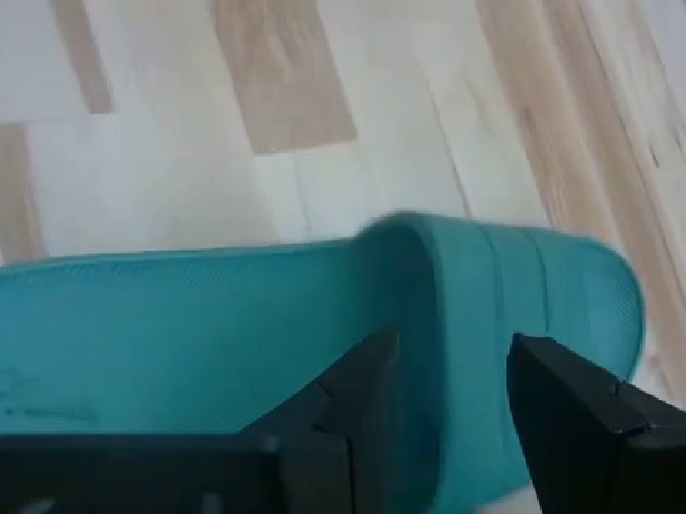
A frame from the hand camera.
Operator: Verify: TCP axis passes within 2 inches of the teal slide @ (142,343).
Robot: Nope
